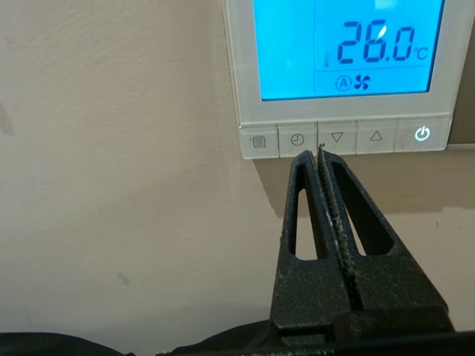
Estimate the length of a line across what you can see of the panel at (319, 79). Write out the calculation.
True span ≈ 8.1 cm
Endpoints: (234, 79), (460, 79)
Span in the image = 460 - 234 = 226 px
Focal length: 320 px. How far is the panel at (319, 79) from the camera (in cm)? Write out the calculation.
Depth = focal length * true span / span in the image = 320 * 8.1 / 226 = 11.5 cm
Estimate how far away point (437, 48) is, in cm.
10.8
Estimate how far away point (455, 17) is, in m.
0.104
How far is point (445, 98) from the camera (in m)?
0.116
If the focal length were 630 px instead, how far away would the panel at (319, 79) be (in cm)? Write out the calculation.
Depth = focal length * true span / span in the image = 630 * 8.1 / 226 = 22.6 cm
